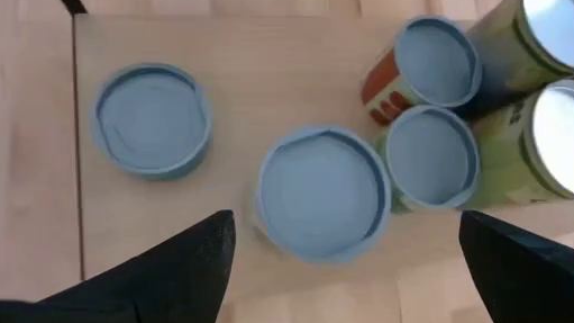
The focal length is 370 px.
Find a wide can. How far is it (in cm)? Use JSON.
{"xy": [321, 191], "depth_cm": 16.9}
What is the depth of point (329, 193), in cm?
17.0
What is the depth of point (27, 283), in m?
0.227
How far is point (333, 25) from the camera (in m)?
0.284
